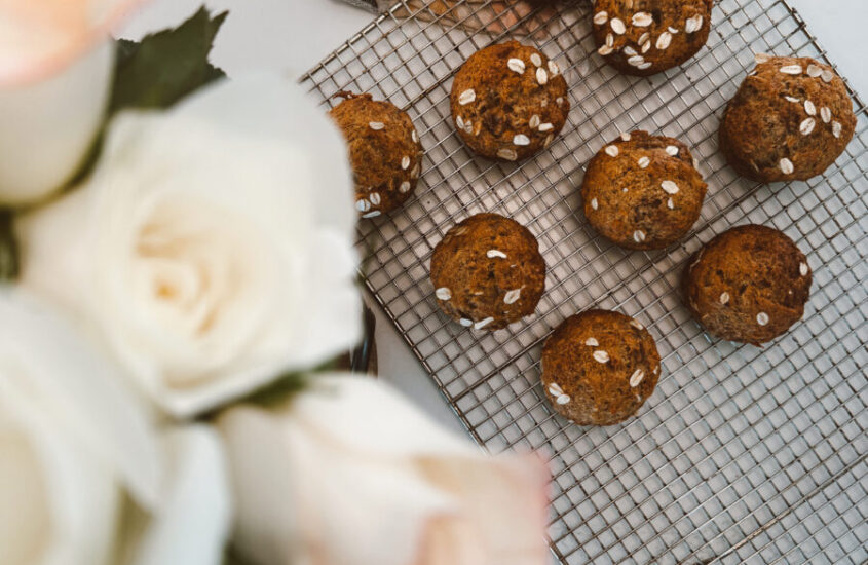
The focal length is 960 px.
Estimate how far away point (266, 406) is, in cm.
18.9
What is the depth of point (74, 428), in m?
0.16
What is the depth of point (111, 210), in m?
0.17
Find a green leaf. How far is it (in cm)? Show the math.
Pixel: (158, 73)
Endpoints: (68, 182), (224, 11)
Size in the image = sqrt((224 - 68)**2 + (182 - 11)**2) = 231 px
Actual size ~ 5.2 cm
Distance = focal length * actual size / size in the image = 960 * 5.2 / 231 = 21.6 cm
